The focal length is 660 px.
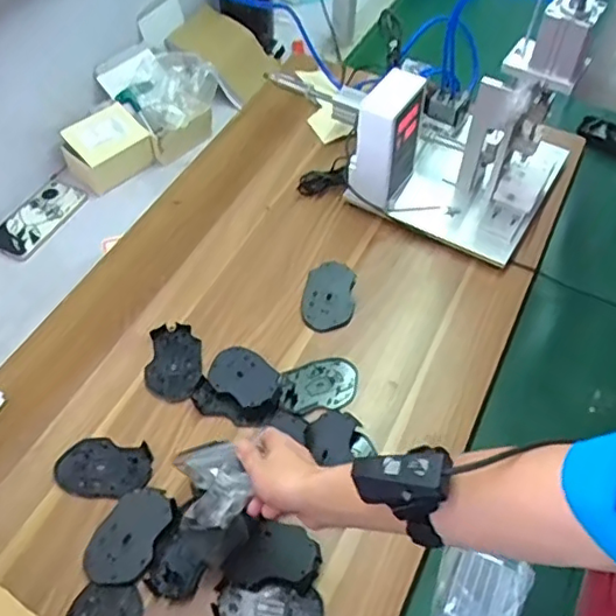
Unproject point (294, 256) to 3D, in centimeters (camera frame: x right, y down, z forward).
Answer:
(-2.1, -8.0, 100.9)

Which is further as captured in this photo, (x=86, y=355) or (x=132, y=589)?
(x=86, y=355)

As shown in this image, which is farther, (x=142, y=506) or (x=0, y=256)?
(x=0, y=256)

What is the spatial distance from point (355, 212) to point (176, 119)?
38.0 centimetres

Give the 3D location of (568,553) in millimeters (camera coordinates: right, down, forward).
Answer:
(173, 163, 436)

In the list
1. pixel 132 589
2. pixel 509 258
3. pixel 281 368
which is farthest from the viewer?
pixel 509 258

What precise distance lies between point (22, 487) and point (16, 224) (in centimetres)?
48.1

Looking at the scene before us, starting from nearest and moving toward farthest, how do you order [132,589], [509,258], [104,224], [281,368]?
[132,589] < [281,368] < [509,258] < [104,224]

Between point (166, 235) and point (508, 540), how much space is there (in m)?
0.745

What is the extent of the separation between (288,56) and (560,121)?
1.909 ft

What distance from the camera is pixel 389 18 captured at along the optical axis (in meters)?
1.088

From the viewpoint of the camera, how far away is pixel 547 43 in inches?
33.92

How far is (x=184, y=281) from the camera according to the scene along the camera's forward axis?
37.90 inches

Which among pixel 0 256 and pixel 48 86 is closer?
pixel 0 256

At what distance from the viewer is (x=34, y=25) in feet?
3.693

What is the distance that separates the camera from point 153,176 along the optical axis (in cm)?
116.8

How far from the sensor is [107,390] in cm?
87.6

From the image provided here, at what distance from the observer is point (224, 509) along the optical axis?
24.52 inches

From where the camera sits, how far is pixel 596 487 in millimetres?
407

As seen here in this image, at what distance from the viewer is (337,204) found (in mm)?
1074

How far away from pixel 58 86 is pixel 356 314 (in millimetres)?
687

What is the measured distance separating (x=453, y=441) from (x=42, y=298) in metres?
0.674

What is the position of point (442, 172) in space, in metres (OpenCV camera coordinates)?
(0.225, -0.227, 1.093)
